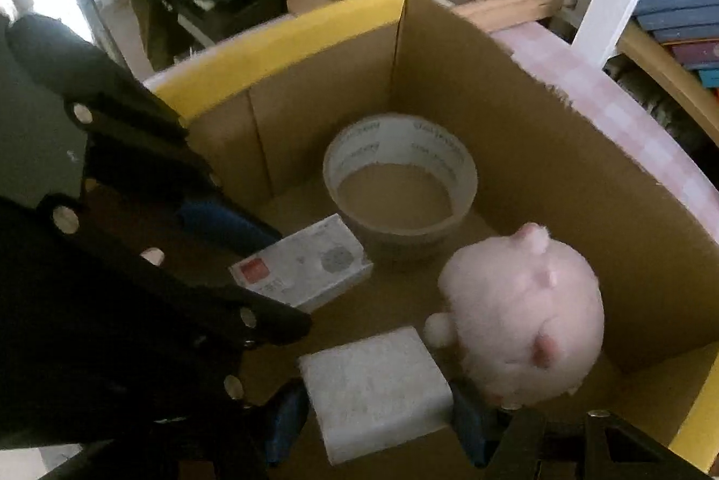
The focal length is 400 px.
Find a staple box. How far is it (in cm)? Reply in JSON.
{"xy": [302, 268], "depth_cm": 16.5}
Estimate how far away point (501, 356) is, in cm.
13.5
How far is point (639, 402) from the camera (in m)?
0.16
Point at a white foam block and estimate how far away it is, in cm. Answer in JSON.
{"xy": [375, 392], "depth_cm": 13.0}
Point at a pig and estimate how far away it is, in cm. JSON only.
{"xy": [523, 316], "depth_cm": 12.8}
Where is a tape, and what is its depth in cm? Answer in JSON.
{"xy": [400, 186], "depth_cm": 24.7}
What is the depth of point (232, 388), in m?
0.10
